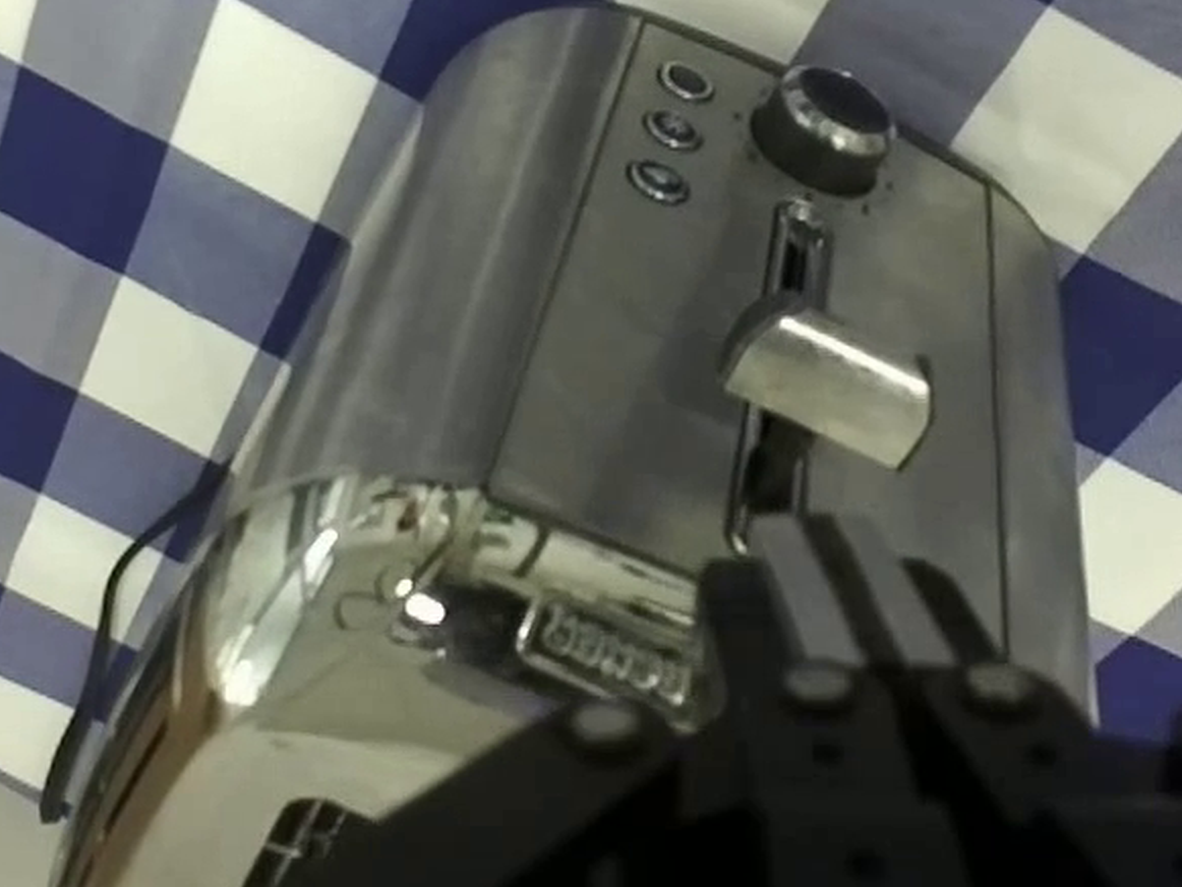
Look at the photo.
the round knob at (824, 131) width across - 2.6 cm.
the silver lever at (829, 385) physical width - 1.6 cm.
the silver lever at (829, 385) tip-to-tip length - 3.0 cm.
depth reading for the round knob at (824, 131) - 28.4 cm.
